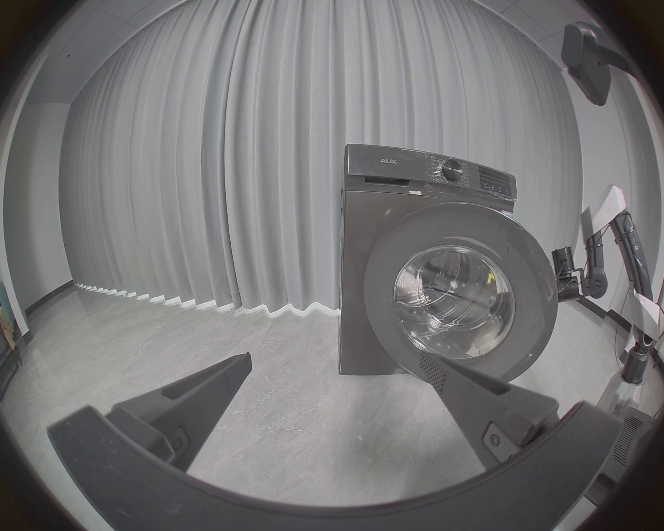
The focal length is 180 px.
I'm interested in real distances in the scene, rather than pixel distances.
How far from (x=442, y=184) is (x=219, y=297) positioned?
4.447ft

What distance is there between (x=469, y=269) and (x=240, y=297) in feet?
4.11

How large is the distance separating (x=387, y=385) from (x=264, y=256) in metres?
0.92

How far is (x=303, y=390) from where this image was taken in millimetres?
635

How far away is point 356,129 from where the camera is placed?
2.682 ft

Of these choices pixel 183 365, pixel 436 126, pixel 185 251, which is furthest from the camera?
pixel 185 251

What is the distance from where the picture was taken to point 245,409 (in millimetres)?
525

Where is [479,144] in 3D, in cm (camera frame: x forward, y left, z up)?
(82.7, -97.4, 79.6)

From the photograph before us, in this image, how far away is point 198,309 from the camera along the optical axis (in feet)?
3.67

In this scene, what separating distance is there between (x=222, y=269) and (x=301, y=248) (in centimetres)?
55.4

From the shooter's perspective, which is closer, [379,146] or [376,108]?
[379,146]

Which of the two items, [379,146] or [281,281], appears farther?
[281,281]

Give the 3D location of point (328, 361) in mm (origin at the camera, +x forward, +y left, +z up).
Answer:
(789, 16, -452)

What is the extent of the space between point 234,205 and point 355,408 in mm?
1141

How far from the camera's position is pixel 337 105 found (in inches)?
29.98

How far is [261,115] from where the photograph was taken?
0.76 m

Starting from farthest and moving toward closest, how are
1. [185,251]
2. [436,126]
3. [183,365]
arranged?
[185,251]
[436,126]
[183,365]

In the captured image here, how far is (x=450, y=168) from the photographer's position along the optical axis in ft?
1.31

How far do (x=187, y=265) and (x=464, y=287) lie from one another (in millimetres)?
1532

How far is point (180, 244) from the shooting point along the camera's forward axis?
3.296 ft

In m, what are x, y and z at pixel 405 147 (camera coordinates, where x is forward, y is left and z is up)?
(0.822, -0.397, 0.639)

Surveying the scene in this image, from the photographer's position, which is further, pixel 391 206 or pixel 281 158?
pixel 281 158

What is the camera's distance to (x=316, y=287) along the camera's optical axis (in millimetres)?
1143
